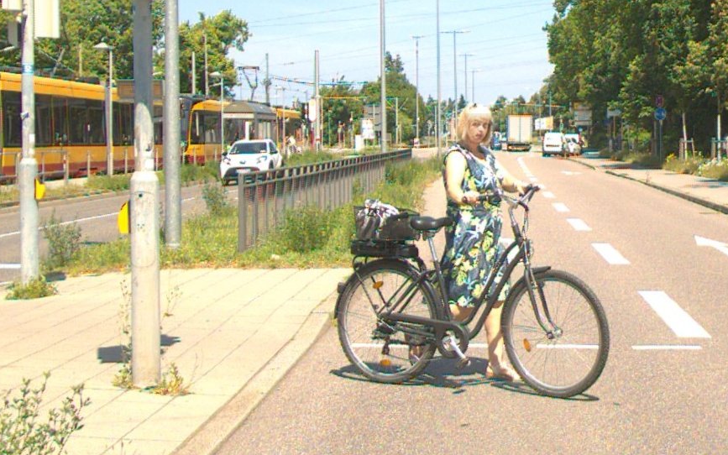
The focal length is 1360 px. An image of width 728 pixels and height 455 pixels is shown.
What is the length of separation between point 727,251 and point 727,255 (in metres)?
0.61

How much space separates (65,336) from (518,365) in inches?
139

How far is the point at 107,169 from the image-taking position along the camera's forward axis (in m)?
43.6

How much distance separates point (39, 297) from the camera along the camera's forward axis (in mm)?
12794

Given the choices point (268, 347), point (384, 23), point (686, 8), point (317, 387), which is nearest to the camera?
point (317, 387)

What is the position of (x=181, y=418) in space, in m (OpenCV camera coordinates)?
(-0.93, 0.93, 7.24)

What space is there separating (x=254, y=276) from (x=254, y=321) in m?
3.27

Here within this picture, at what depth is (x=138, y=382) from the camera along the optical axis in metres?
8.05

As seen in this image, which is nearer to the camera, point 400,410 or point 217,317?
point 400,410

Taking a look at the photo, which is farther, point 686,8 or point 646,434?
point 686,8

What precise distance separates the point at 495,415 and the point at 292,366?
1728 mm

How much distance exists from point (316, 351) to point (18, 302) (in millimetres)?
3994

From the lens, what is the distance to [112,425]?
23.3ft

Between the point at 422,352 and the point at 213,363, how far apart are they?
143cm

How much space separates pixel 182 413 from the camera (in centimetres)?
740

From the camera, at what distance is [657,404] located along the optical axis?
7.65 metres

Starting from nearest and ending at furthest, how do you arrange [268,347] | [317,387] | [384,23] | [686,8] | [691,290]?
[317,387] < [268,347] < [691,290] < [384,23] < [686,8]

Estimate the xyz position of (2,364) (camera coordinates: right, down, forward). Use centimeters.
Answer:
(-219, 79, 873)

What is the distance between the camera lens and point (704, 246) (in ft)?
60.5

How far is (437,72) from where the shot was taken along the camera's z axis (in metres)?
70.7

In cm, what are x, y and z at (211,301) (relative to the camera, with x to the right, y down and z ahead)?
(-128, 59, 1177)

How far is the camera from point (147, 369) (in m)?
8.00
